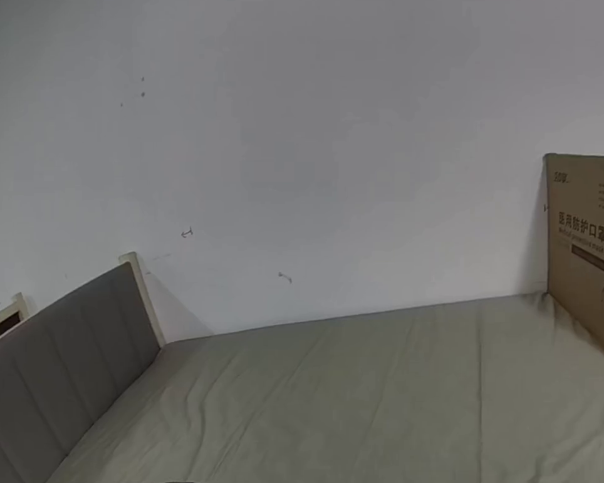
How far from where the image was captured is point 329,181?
114.8 centimetres

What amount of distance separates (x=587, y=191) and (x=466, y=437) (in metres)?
0.716

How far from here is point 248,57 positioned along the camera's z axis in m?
1.123

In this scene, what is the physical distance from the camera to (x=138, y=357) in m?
1.204

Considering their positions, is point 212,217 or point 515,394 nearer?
point 515,394

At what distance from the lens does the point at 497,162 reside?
101.9 centimetres

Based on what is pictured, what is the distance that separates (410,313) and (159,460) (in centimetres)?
85.0

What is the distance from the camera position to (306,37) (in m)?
1.073

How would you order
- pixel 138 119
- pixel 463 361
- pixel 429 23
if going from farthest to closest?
1. pixel 138 119
2. pixel 429 23
3. pixel 463 361

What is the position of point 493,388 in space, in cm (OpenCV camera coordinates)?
(39.1, 30.2, 61.8)

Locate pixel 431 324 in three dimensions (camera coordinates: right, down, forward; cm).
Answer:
(37.8, 24.3, 98.1)

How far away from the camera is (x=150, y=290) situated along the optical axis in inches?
53.86

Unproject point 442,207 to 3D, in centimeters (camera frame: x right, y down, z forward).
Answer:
(44.1, -12.2, 108.6)

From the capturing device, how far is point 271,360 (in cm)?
99.9

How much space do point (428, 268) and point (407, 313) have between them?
16.9cm

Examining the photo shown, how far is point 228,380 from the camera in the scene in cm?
94.8

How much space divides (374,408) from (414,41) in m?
1.063

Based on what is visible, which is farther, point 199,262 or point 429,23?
point 199,262

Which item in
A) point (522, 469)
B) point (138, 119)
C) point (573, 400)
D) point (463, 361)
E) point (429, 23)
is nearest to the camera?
point (522, 469)

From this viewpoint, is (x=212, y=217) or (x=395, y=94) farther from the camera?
(x=212, y=217)

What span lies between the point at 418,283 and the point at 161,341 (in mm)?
1023

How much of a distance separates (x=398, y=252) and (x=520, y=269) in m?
0.440

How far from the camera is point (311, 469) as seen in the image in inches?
21.50
